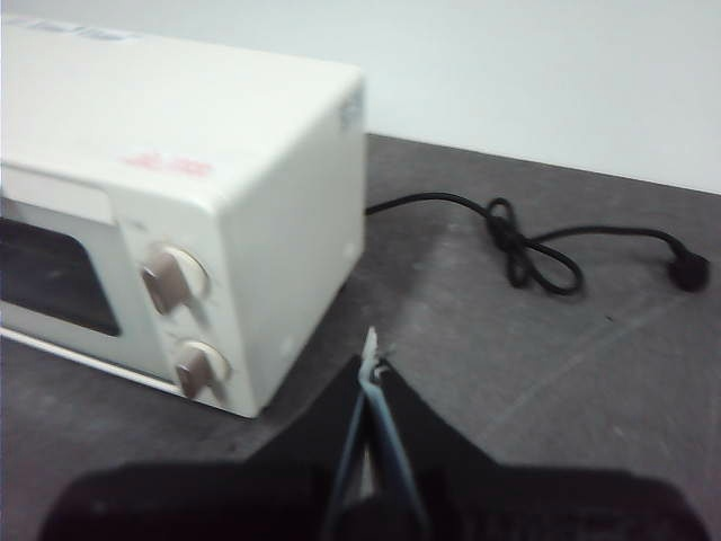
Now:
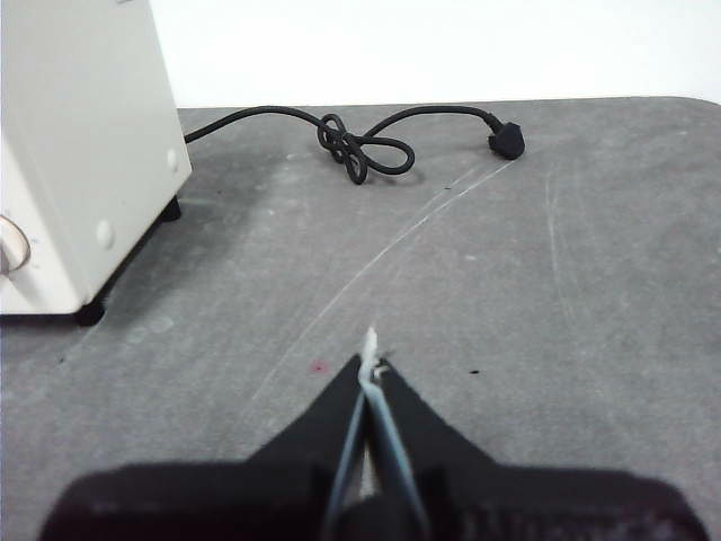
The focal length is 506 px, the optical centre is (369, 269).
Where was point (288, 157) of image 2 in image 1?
[451, 227]
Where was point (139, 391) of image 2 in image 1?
hidden
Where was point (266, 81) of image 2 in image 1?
[441, 123]
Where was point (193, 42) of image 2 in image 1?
[380, 75]
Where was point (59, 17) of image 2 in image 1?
[290, 180]
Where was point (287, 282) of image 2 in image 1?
hidden
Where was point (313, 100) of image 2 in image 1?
[484, 148]
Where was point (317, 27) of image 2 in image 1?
[507, 83]
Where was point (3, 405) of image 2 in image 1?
hidden
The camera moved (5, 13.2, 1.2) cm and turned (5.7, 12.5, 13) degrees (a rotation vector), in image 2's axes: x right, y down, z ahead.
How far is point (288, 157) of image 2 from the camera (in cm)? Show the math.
In image 1: (451, 227)
Lens distortion: small
Without the rotation = (451, 227) rotated by (-5.7, -12.5, -13) degrees = (335, 273)
Disparity in y = 273 - 157 = 116 px
Pixels from centre = 273 - 269 = 4 px
Depth = (focal length * move down - pixels from centre * move ahead) / disparity = (506 * 13.2 - 4 * 1.2) / 116 = (6679.2 - 4.8) / 116 = 6674.4 / 116 = 57.5 cm
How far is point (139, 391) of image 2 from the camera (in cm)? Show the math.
In image 1: hidden, so can't triangulate
Depth by eye ~ 28.3 cm
